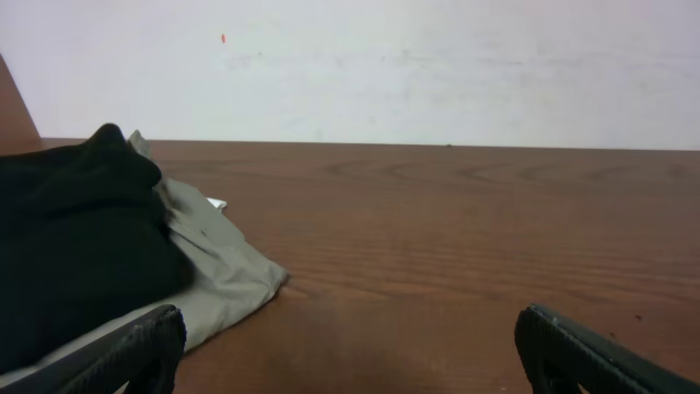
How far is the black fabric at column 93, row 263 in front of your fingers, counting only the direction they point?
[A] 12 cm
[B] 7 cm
A
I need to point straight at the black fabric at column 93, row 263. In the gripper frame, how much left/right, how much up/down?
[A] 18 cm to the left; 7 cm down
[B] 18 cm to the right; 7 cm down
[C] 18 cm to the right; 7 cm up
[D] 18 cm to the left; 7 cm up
A
